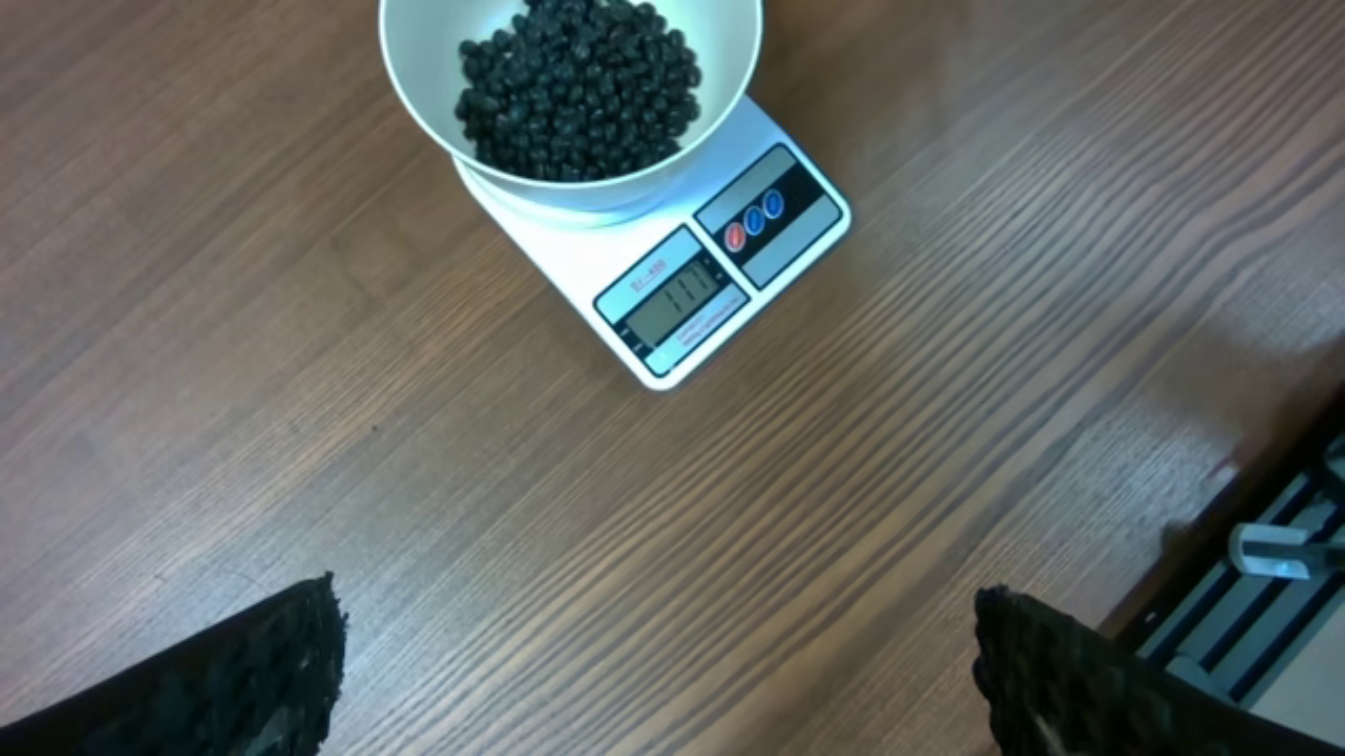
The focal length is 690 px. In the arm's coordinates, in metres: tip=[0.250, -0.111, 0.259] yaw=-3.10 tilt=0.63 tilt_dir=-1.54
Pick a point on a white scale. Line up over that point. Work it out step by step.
White scale: at (669, 276)
Where the gripper would land: (668, 529)
Error right in the picture ≈ -0.002 m
Error up in the picture ≈ 0.132 m
Picture right, in the arm's axes = (cos(yaw), sin(yaw)) = (cos(-3.10), sin(-3.10)) = (-0.999, -0.042)
Picture up, in the arm's axes = (-sin(yaw), cos(yaw)) = (0.042, -0.999)
Move = error right * picture right + error up * picture up = -0.002 * (-0.999, -0.042) + 0.132 * (0.042, -0.999) = (0.008, -0.132) m
Target = tip + move = (0.250, -0.111) + (0.008, -0.132) = (0.258, -0.243) m
Distance to move = sqrt(0.008^2 + (-0.132)^2) = 0.132 m
Lined up already (within 0.02 m)? 0.132 >= 0.02, so no
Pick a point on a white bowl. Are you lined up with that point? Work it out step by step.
White bowl: at (431, 61)
Where the gripper would land: (668, 529)
Error right in the picture ≈ -0.117 m
Error up in the picture ≈ 0.222 m
Picture right, in the arm's axes = (cos(yaw), sin(yaw)) = (cos(-3.10), sin(-3.10)) = (-0.999, -0.042)
Picture up, in the arm's axes = (-sin(yaw), cos(yaw)) = (0.042, -0.999)
Move = error right * picture right + error up * picture up = -0.117 * (-0.999, -0.042) + 0.222 * (0.042, -0.999) = (0.126, -0.217) m
Target = tip + move = (0.250, -0.111) + (0.126, -0.217) = (0.376, -0.328) m
Distance to move = sqrt(0.126^2 + (-0.217)^2) = 0.251 m
Lined up (within 0.02 m)? 0.251 >= 0.02, so no
